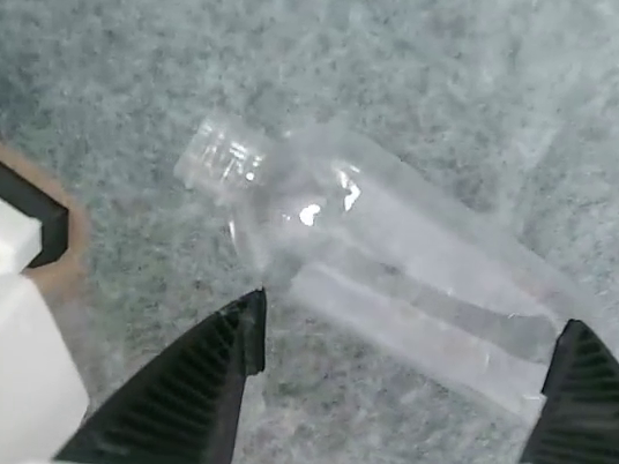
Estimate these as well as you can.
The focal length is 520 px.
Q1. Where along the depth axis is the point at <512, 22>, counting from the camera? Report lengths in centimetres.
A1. Somewhere near 13.3 centimetres.

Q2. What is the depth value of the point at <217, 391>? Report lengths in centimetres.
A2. Looks like 9.9 centimetres.

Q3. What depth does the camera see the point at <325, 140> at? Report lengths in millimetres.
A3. I'd say 143 millimetres.

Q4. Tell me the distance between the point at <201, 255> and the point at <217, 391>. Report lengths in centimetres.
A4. Estimated: 6.3 centimetres.

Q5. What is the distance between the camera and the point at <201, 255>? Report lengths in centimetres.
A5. It's 15.6 centimetres away.

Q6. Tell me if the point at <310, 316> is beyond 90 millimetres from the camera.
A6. yes

